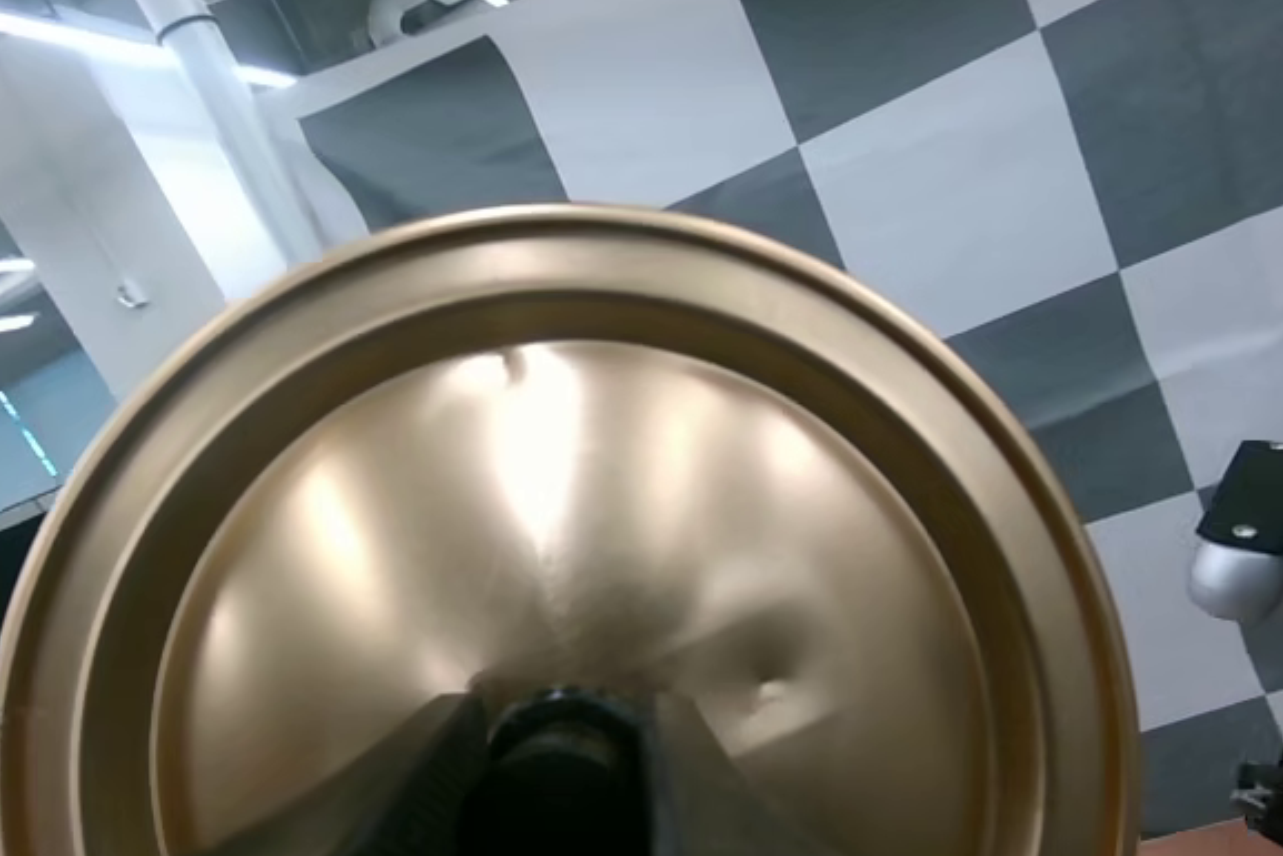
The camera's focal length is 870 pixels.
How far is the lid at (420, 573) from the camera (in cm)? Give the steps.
Actual size ≈ 17.9 cm
Edge pixels: (41, 534), (1121, 646)
Size in pixels = √((1121 − 41)² + (646 − 534)²) = 1086 px
Distance from the camera = focal length × actual size ÷ size in pixels = 870 × 17.9 ÷ 1086 = 14.3 cm
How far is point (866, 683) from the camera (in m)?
0.15
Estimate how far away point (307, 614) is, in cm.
14.8
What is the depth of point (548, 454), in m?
0.15
